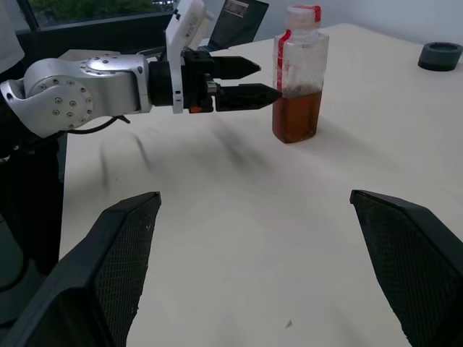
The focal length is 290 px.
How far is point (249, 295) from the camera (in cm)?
23.4
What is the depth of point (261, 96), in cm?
32.4
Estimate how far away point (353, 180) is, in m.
0.332
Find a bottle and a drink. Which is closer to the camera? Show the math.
Bottle: at (301, 50), depth ≈ 31.3 cm
Drink: at (294, 113), depth ≈ 35.9 cm
Compare the depths: 31.3 < 35.9
Closer to the camera: bottle
